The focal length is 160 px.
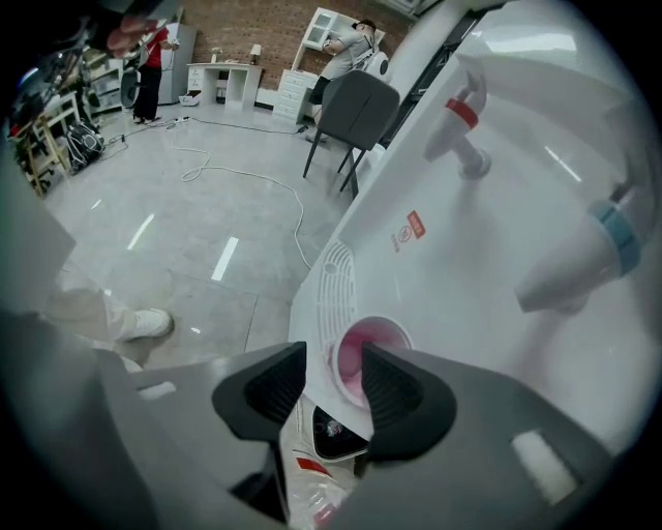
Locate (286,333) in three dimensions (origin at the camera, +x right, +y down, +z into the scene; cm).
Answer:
(-17.8, 27.9, 58.4)

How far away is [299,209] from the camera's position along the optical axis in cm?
95.5

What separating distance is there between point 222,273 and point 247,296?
153 millimetres

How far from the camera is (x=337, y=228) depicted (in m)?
0.270

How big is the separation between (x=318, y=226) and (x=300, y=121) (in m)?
2.280

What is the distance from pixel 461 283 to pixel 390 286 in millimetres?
73

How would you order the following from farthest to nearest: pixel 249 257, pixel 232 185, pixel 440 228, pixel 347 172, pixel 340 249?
pixel 347 172, pixel 232 185, pixel 249 257, pixel 340 249, pixel 440 228

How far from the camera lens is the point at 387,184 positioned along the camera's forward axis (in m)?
0.170

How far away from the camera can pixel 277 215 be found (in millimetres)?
864

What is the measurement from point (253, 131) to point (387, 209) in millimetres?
1974

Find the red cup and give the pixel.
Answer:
[352,359]

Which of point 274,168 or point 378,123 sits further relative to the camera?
point 274,168

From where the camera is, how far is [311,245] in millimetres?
852

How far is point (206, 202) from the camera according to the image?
0.718 m

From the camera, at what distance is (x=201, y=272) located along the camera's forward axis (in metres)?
0.559

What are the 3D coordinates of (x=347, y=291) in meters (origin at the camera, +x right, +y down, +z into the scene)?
(0.023, 0.038, 0.218)

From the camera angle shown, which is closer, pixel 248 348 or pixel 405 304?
pixel 405 304

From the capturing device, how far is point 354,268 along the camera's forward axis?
237 millimetres
